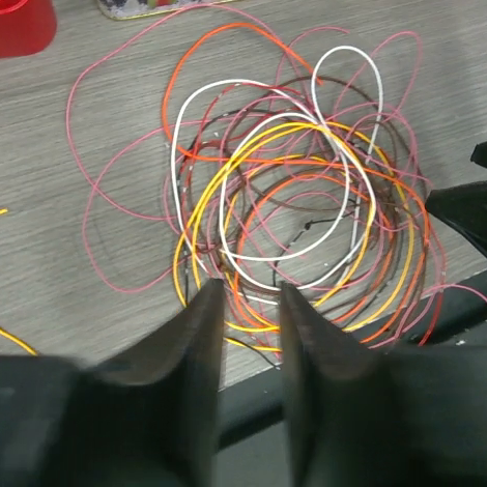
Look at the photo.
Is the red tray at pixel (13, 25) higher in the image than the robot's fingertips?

yes

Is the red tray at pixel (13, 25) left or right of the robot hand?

left

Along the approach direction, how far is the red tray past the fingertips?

13.9 centimeters

